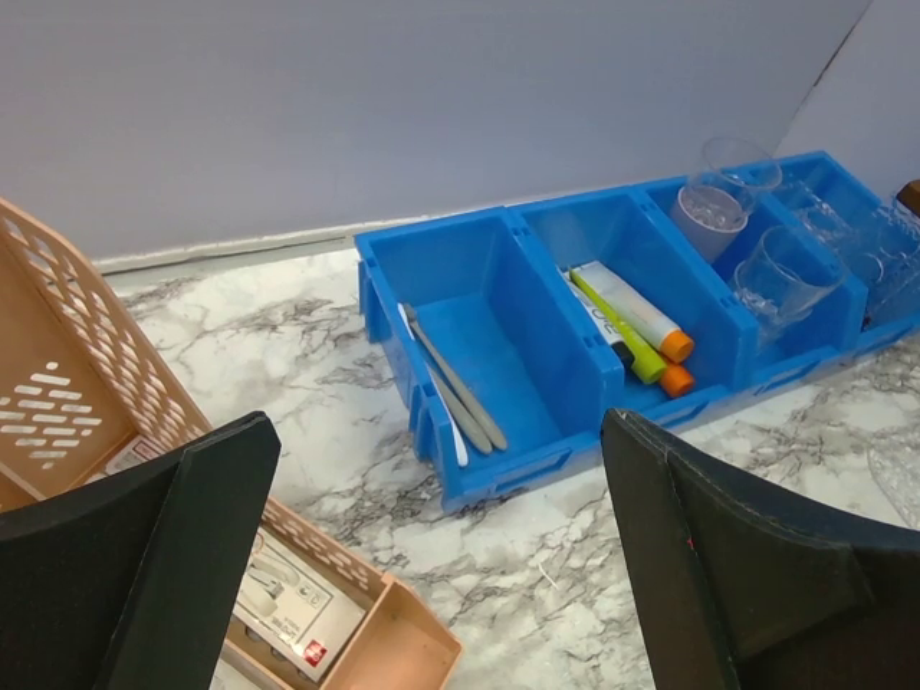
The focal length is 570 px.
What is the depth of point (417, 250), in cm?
53.3
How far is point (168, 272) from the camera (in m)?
0.59
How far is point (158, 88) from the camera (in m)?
0.48
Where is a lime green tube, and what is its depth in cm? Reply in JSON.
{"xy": [650, 365], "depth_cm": 55.2}
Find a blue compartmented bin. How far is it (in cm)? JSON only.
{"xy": [480, 279], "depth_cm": 60.3}
